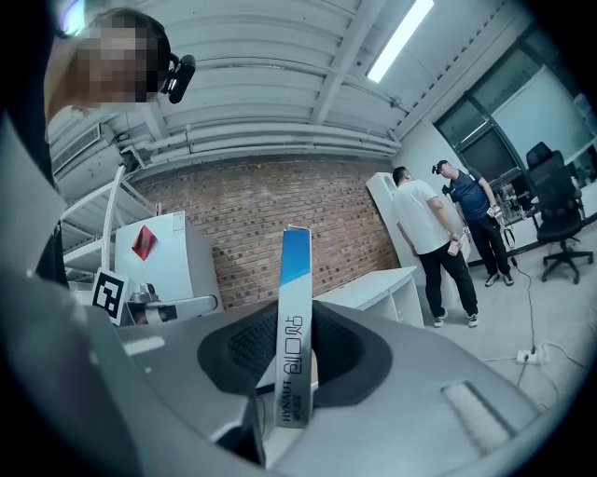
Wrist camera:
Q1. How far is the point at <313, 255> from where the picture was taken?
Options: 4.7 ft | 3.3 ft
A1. 4.7 ft

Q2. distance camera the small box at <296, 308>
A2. 0.3 ft

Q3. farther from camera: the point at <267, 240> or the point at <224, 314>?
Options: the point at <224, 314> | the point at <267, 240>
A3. the point at <267, 240>

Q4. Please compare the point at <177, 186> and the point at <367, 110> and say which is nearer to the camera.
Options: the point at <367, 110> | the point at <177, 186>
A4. the point at <177, 186>

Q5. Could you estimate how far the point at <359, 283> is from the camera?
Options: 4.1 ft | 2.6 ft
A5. 4.1 ft

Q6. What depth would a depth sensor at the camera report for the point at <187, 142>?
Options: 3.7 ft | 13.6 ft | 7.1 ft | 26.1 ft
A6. 3.7 ft

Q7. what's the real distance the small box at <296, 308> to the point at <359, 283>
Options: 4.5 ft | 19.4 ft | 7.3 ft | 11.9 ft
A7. 4.5 ft

